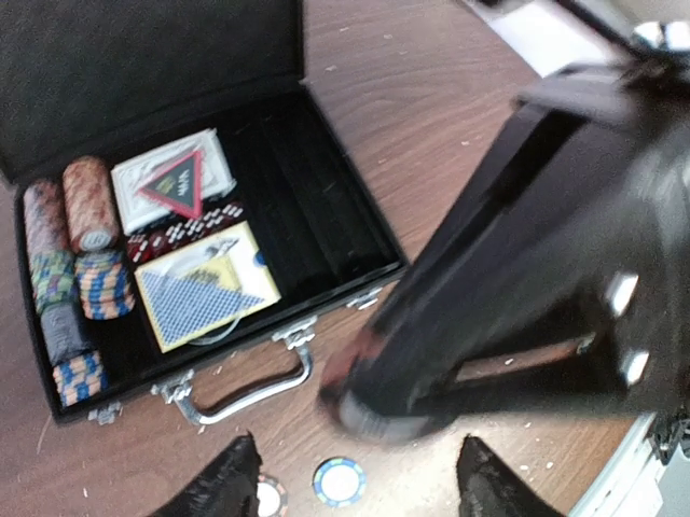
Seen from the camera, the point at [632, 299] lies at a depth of 0.057 m.
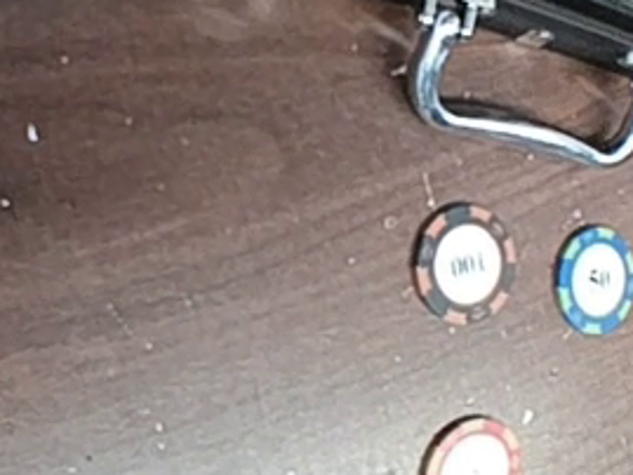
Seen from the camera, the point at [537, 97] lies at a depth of 0.284 m.
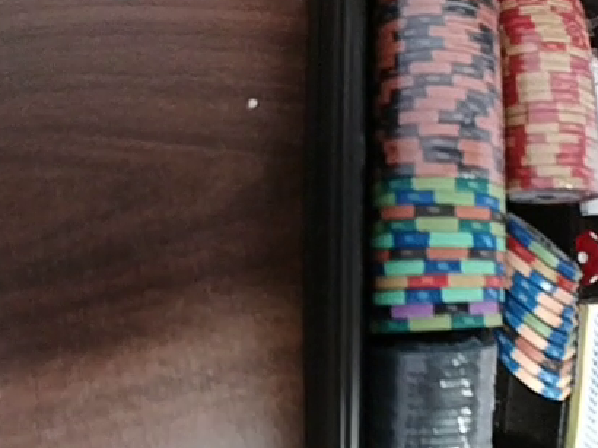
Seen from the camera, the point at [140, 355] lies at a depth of 0.131 m.
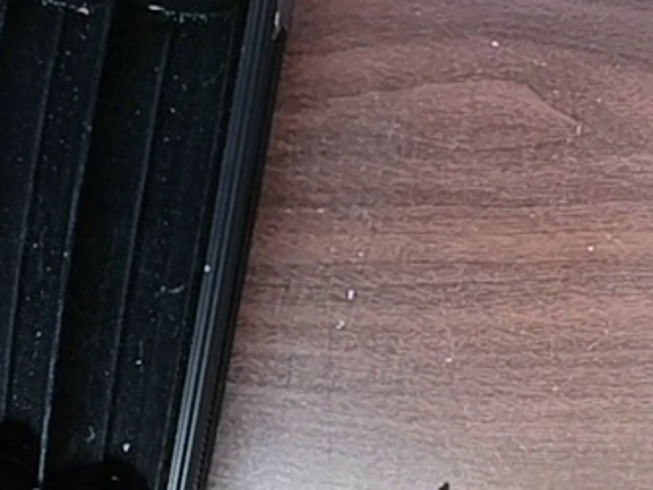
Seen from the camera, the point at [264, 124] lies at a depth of 0.206 m.
